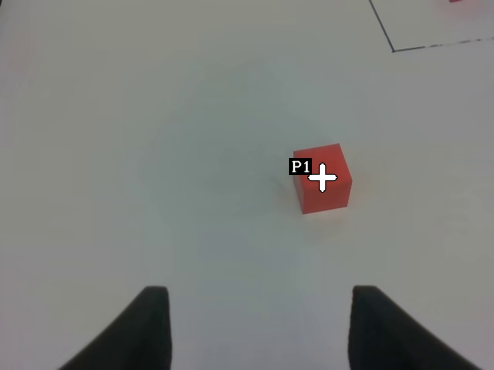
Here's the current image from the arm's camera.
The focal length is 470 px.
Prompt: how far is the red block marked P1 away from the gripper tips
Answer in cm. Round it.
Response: 25

